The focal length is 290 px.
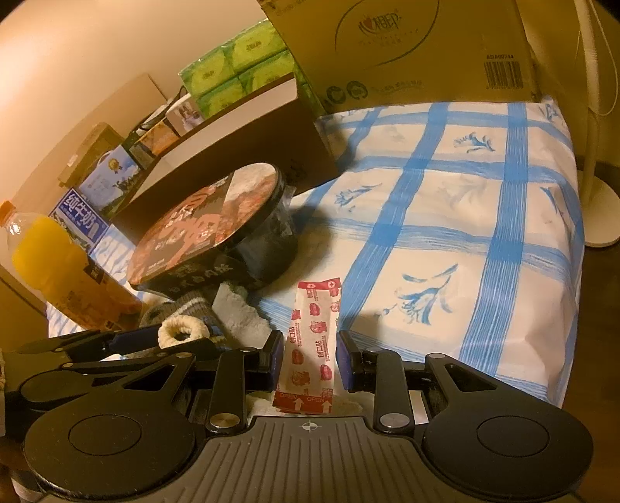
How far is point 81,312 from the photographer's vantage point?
0.907ft

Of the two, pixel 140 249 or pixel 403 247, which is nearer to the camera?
pixel 403 247

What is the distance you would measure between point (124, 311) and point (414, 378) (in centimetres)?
36.7

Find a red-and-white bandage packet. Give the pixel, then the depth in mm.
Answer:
[312,336], 148 mm

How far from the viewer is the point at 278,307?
0.888 ft

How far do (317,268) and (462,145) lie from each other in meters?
0.230

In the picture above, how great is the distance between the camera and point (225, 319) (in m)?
0.251

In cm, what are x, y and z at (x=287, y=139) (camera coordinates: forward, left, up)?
(32.0, 2.6, 15.3)

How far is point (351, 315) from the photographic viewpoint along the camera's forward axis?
230 millimetres

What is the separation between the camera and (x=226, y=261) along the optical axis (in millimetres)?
253

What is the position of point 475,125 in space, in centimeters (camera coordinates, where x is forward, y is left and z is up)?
(30.2, -21.8, 18.7)

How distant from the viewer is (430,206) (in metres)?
0.259

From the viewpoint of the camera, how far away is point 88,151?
1.146 meters

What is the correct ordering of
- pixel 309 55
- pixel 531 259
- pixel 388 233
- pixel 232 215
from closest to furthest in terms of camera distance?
pixel 531 259 → pixel 232 215 → pixel 388 233 → pixel 309 55

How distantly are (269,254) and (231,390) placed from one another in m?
0.210

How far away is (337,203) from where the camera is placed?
0.326m

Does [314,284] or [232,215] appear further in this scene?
[232,215]

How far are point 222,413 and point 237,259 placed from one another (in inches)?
8.03
